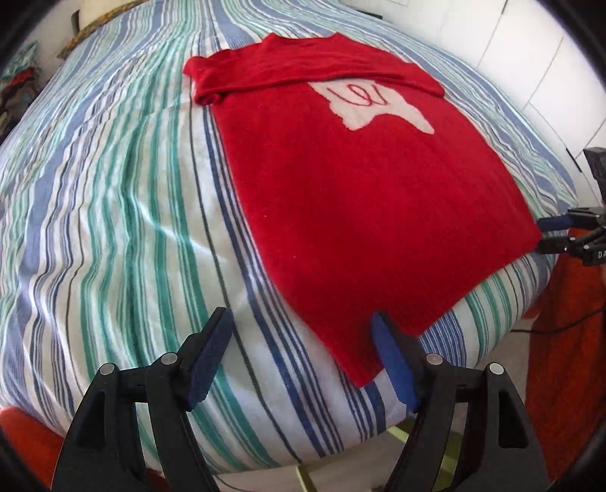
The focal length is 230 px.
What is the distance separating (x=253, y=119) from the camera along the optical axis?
7.68 inches

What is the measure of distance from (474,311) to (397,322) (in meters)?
0.069

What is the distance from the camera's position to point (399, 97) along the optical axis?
240 mm

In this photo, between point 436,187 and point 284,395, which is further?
point 436,187

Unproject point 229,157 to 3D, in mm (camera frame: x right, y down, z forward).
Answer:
(-58, -77, 173)

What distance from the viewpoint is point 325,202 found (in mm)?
160

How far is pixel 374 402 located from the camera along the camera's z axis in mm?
108

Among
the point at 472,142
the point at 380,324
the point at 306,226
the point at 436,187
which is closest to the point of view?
the point at 380,324

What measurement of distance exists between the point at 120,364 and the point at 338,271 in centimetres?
15.0

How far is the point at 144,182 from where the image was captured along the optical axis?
159 mm

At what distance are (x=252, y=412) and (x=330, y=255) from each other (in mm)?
103

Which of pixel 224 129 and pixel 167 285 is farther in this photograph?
pixel 224 129

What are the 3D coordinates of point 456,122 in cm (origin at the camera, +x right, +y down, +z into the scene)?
(22.4, -18.5, 24.0)

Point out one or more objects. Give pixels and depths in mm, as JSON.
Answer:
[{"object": "striped bedsheet", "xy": [114, 227], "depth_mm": 141}, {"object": "red sweater", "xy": [364, 189], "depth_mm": 168}]

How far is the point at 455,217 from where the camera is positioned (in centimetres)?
16.5

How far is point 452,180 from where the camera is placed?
0.184 m

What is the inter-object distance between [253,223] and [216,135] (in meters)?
0.107

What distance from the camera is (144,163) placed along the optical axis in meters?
0.167
